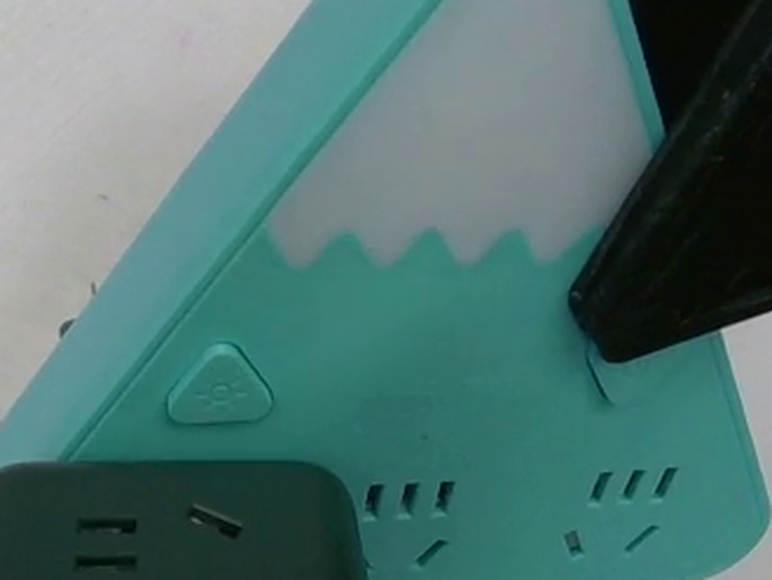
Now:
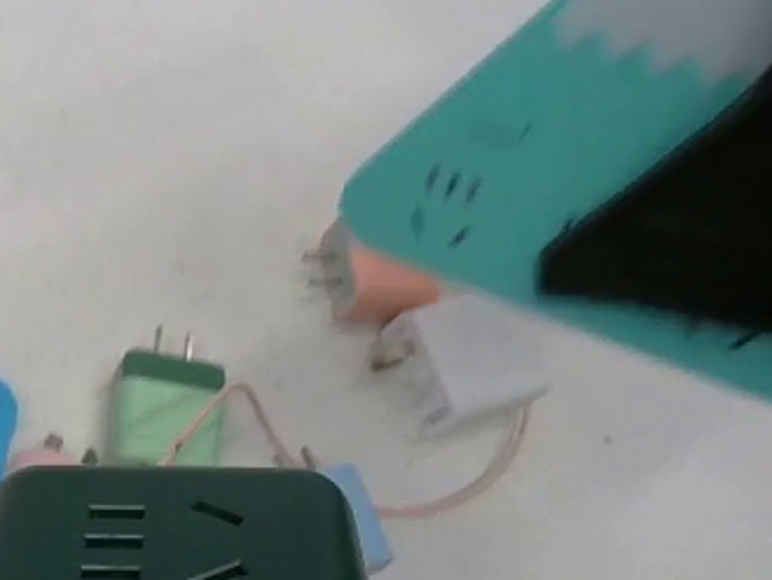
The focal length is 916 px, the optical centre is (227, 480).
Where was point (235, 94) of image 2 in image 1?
out of view
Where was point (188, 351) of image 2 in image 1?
hidden
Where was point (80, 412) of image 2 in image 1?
hidden
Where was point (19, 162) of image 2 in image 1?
out of view
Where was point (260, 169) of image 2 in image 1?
[166, 46]
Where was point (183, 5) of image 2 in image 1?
out of view
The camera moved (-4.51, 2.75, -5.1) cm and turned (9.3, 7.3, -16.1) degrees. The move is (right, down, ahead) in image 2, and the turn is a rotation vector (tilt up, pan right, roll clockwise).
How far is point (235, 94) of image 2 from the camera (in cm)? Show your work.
Same point in image 1: out of view, so can't triangulate
Depth: about 42.7 cm
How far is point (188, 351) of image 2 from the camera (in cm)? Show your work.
Same point in image 1: hidden, so can't triangulate
Depth: about 38.4 cm
